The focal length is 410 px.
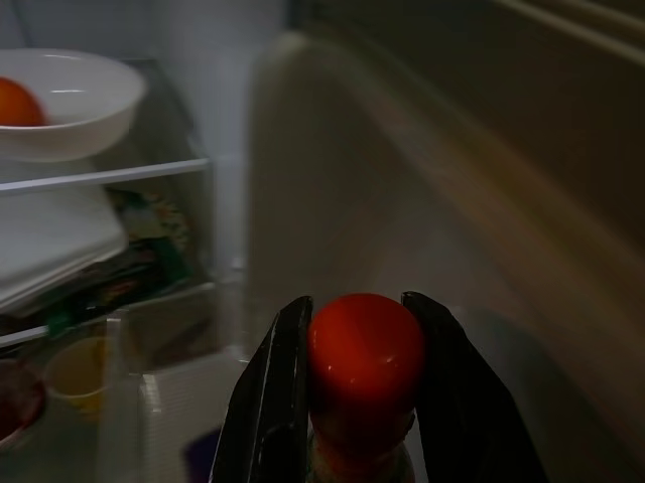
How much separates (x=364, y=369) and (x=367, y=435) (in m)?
0.016

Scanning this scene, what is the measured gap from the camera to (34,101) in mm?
311

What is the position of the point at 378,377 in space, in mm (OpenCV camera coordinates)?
(10, 25, 74)

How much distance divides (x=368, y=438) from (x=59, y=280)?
39.9cm

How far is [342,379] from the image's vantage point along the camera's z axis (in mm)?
75

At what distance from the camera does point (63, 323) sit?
16.59 inches

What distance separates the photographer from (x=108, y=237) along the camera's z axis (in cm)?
39.7

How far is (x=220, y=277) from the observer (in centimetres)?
44.9

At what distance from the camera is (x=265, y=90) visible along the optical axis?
0.159m

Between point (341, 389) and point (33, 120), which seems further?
point (33, 120)

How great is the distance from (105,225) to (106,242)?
0.018m

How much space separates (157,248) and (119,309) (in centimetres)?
7.9

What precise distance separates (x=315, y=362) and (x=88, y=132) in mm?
307

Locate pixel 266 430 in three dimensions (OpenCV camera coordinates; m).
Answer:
(-0.009, 0.030, 0.064)

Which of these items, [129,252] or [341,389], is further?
[129,252]

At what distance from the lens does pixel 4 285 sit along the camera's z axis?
37.0 cm

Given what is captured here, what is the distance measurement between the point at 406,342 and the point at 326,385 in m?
0.017

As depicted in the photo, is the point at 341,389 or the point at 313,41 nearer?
the point at 341,389

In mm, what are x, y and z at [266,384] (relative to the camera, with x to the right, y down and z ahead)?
(-10, 26, 71)

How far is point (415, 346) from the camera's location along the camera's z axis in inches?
3.10

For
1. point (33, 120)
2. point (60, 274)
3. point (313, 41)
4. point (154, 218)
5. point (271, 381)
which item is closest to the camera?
point (271, 381)

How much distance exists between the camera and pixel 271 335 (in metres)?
0.082

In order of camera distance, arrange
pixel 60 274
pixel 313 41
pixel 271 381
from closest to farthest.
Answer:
pixel 271 381 < pixel 313 41 < pixel 60 274
